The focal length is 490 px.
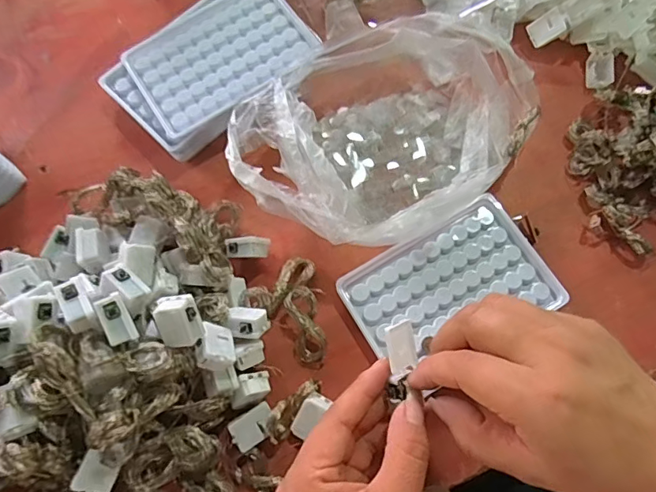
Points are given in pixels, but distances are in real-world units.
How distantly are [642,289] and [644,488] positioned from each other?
0.542ft

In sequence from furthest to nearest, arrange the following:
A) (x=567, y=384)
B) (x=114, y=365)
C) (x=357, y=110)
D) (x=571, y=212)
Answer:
(x=357, y=110), (x=571, y=212), (x=114, y=365), (x=567, y=384)

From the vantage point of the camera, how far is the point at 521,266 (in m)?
0.324

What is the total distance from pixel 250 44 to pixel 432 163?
0.544ft

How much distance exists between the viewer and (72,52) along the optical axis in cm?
43.1

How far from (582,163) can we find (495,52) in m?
0.105

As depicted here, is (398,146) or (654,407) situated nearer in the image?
(654,407)

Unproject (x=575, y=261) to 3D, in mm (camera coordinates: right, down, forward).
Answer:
(177, 11, 332)

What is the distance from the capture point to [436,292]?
0.325 metres

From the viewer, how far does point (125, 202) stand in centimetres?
35.5

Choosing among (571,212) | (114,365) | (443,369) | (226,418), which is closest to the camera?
(443,369)

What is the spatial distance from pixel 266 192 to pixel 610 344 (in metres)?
0.213

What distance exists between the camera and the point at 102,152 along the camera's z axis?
39.8 cm

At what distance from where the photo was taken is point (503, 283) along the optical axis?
0.321 meters

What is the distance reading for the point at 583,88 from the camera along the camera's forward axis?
1.240 feet

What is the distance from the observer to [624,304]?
318mm

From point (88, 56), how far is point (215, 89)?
5.27 inches

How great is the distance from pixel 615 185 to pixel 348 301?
0.212 m

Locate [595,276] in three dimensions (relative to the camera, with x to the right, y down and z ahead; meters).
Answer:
(0.190, 0.021, 0.327)

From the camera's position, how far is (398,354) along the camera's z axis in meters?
0.265

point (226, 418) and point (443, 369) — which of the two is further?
point (226, 418)

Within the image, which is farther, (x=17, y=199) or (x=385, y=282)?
(x=17, y=199)

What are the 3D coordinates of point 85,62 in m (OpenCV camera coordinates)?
(-0.198, -0.151, 0.426)
